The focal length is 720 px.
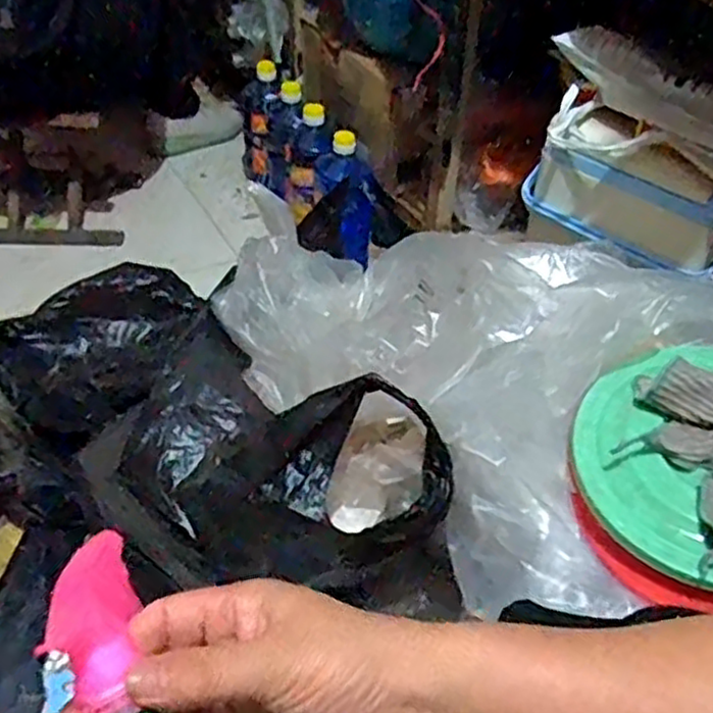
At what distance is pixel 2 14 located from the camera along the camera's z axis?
1.363 meters

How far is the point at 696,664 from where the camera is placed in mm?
296

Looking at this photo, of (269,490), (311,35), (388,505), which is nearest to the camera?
(269,490)

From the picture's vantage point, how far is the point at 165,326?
1.163 meters

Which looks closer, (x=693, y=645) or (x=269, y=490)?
(x=693, y=645)

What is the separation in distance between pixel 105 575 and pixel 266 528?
0.278 m

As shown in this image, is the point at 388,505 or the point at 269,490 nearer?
the point at 269,490

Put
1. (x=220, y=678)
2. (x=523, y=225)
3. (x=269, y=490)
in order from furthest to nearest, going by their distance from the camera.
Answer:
(x=523, y=225) → (x=269, y=490) → (x=220, y=678)

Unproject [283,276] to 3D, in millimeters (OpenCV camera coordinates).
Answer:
(-70, -77, 698)

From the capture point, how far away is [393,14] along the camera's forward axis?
1.162 metres

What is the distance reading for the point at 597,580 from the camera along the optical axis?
542mm

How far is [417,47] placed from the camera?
3.675ft

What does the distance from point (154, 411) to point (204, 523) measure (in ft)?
0.374

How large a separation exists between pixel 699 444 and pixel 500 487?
158 millimetres

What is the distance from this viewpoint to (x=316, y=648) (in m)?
0.291

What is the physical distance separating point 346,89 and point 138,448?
875 mm

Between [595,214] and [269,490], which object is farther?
[595,214]

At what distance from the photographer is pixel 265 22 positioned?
1.483m

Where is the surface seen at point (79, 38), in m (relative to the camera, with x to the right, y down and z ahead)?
(-0.549, -0.632, 1.458)

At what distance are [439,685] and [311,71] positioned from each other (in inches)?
54.63

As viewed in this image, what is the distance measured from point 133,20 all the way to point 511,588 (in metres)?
1.389

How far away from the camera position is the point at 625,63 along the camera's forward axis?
841 millimetres

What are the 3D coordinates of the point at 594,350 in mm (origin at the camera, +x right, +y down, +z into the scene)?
(209, -5, 627)
